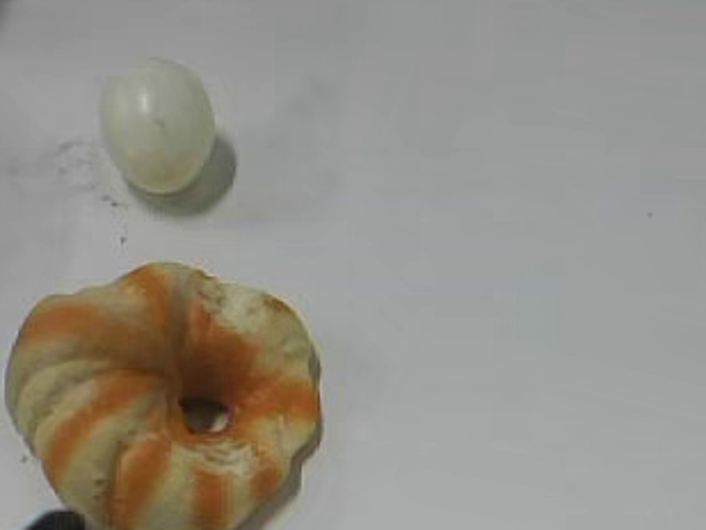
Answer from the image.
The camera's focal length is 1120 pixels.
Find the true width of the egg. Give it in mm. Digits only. 45
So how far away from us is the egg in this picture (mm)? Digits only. 457
